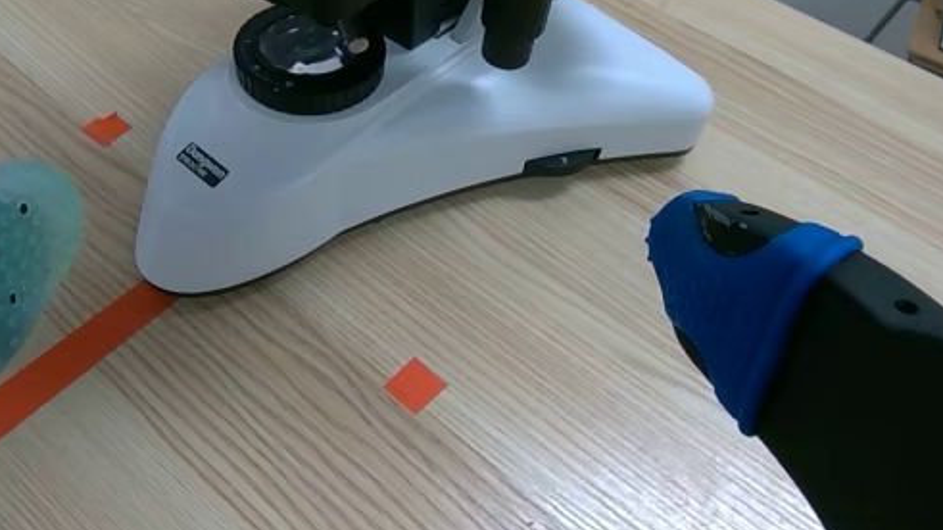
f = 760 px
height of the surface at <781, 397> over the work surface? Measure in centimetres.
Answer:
21.3
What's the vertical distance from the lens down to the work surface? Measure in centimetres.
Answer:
29.8
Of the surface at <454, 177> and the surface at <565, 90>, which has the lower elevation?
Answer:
surface at <454, 177>
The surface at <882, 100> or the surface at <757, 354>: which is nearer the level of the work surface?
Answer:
surface at <882, 100>
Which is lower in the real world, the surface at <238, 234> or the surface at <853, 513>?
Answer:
surface at <238, 234>
